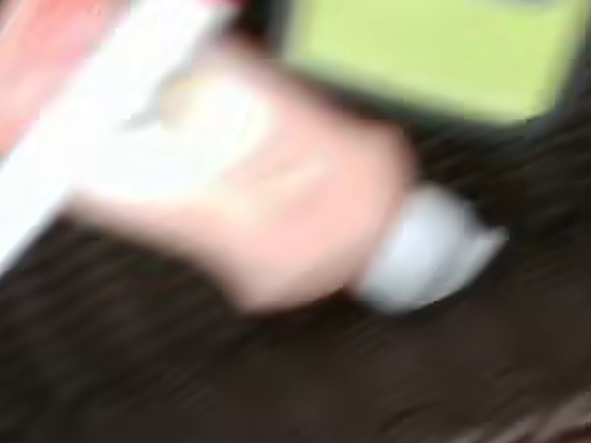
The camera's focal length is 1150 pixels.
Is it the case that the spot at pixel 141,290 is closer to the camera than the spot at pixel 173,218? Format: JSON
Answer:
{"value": false}
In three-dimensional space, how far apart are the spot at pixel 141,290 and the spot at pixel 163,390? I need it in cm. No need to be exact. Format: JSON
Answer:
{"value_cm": 3}
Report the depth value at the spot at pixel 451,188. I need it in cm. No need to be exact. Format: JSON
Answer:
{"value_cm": 30}
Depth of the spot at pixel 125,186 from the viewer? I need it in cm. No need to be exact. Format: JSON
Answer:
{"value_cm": 24}
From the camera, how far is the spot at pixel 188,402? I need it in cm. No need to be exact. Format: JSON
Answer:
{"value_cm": 28}
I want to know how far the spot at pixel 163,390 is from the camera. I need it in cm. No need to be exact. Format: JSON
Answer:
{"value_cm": 30}
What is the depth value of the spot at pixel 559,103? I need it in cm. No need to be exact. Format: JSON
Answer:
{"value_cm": 24}
